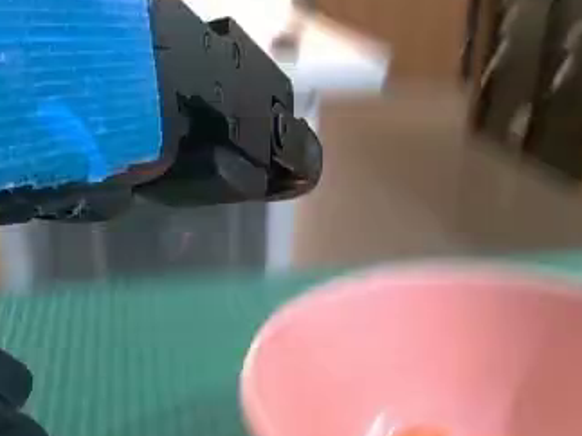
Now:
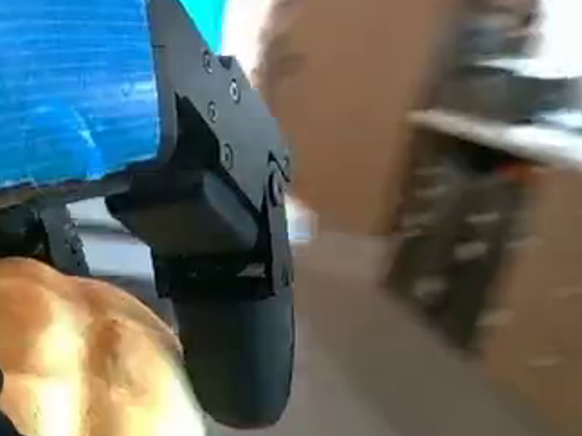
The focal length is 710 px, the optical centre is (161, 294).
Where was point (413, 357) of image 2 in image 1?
[511, 199]
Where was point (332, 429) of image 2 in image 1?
hidden
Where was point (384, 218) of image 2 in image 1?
[459, 62]
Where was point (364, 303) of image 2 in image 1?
[451, 154]
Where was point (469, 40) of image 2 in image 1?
out of view
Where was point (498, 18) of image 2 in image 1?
out of view
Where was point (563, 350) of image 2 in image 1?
out of view
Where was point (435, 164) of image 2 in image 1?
out of view
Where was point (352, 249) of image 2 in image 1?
[428, 101]
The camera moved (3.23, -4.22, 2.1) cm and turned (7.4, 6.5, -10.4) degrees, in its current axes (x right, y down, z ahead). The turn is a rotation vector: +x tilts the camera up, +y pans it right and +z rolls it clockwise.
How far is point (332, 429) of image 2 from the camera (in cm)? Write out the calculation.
Match in image 1: hidden, so can't triangulate
Depth ≈ 206.5 cm
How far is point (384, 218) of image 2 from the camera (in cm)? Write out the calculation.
Match in image 1: (459, 62)
Lens distortion: small
With the camera's turn undone = (459, 62) rotated by (-7.4, -6.5, 10.4) degrees = (388, 213)
Shift in y = 213 - 218 = -5 px, too small to triangulate
Depth ≈ 367.1 cm
